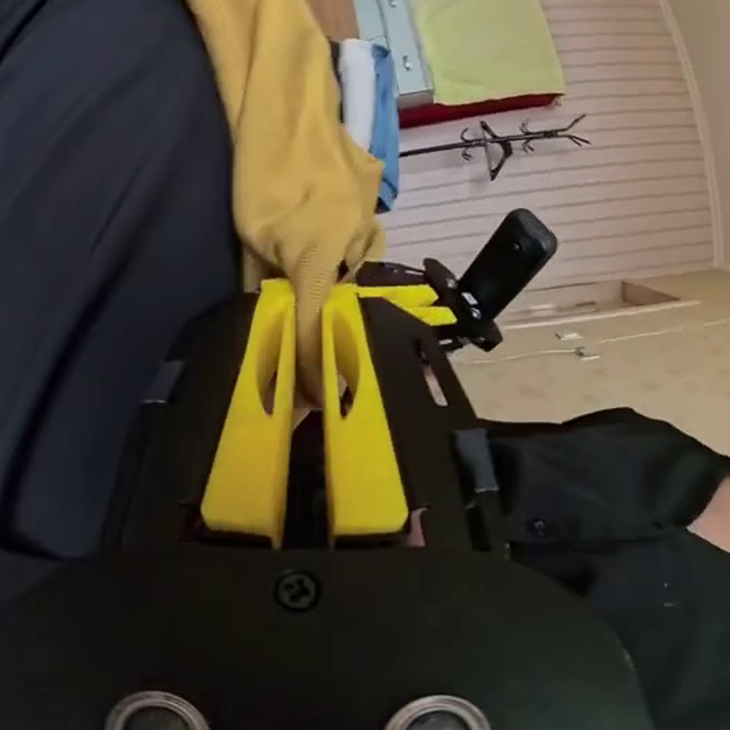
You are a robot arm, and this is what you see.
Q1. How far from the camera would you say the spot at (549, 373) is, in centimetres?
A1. The spot at (549, 373) sits about 139.2 centimetres away.

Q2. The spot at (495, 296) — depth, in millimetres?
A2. Its depth is about 304 millimetres.

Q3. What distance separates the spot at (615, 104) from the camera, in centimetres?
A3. I'd estimate 224.9 centimetres.

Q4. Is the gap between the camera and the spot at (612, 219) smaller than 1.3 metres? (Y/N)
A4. N

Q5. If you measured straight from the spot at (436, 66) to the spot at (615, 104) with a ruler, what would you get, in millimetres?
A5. Around 1534 millimetres, point to point.

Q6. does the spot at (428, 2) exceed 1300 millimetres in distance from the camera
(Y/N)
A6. Y

